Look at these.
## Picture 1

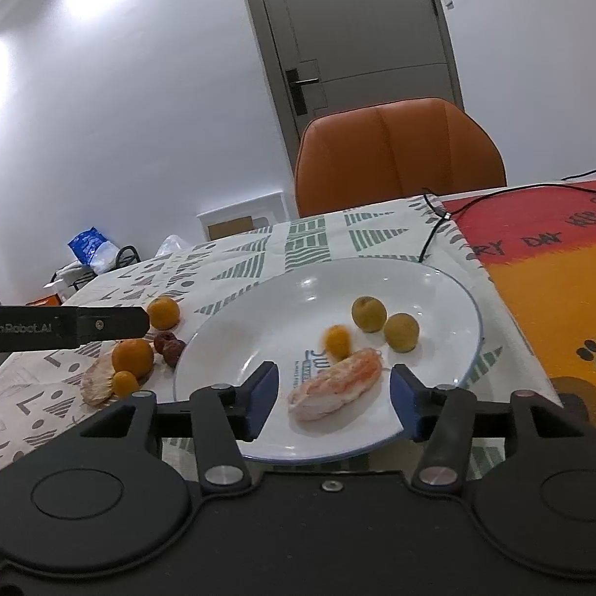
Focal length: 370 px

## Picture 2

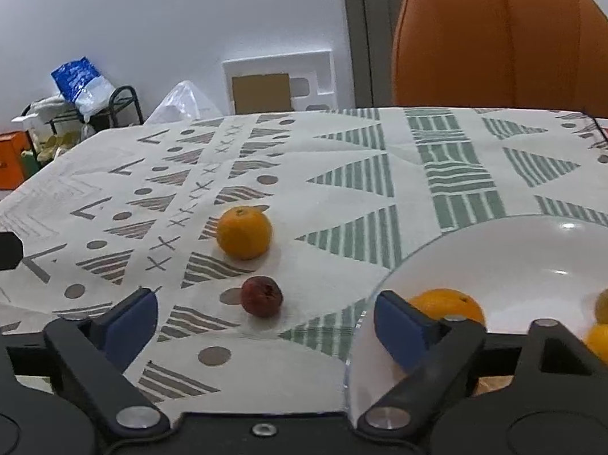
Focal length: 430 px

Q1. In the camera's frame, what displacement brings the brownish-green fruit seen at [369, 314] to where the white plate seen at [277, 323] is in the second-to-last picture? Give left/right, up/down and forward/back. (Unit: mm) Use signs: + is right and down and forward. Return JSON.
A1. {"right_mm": -73, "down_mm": 11, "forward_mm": 43}

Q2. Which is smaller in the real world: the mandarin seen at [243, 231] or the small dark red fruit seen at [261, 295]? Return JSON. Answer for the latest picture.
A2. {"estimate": "small dark red fruit"}

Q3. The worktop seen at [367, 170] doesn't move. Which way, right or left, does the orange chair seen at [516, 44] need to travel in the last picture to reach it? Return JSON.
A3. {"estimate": "left"}

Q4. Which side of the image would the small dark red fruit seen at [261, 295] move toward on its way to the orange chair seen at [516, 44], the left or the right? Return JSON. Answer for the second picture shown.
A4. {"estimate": "right"}

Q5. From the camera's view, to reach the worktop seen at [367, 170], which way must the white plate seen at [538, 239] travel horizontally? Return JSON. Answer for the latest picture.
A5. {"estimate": "left"}

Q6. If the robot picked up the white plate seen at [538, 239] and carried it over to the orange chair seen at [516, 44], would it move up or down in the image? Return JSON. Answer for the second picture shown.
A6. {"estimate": "up"}

